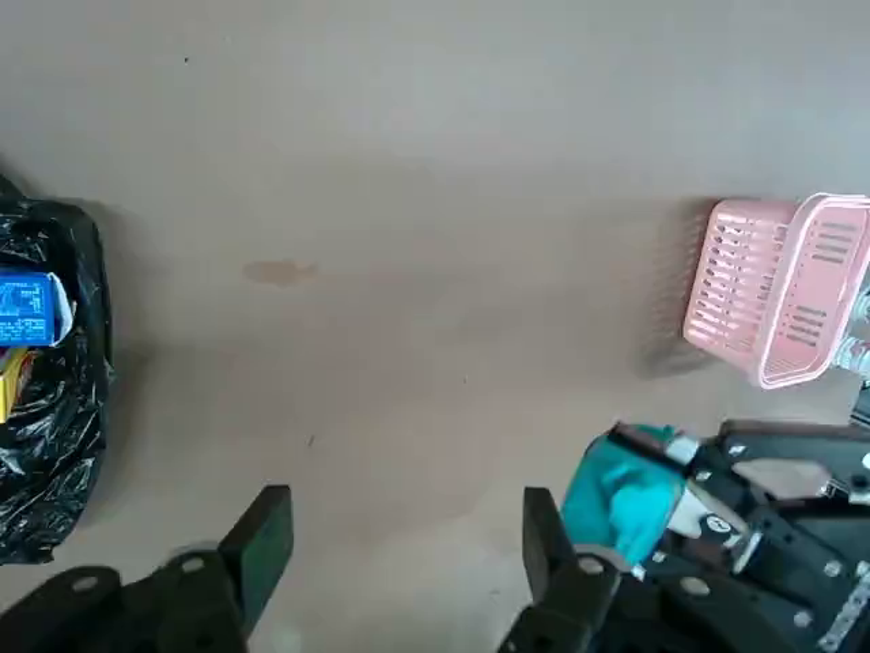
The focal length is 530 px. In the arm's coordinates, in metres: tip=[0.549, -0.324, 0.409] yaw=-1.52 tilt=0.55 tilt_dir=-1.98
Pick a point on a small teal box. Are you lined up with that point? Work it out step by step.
Small teal box: at (25, 291)
Where the gripper would land: (226, 253)
Offset right in the picture ≈ -0.149 m
Offset up in the picture ≈ -0.001 m
Picture right, in the arm's axes = (cos(yaw), sin(yaw)) = (cos(-1.52), sin(-1.52)) = (0.051, -0.999)
Picture up, in the arm's axes = (-sin(yaw), cos(yaw)) = (0.999, 0.051)
Move = offset right * picture right + offset up * picture up = -0.149 * (0.051, -0.999) + (-0.001) * (0.999, 0.051) = (-0.009, 0.149) m
New position = tip + move = (0.549, -0.324) + (-0.009, 0.149) = (0.540, -0.175) m
Length of the move = sqrt((-0.009)^2 + 0.149^2) = 0.149 m
Lined up (within 0.02 m)? 0.149 >= 0.02, so no
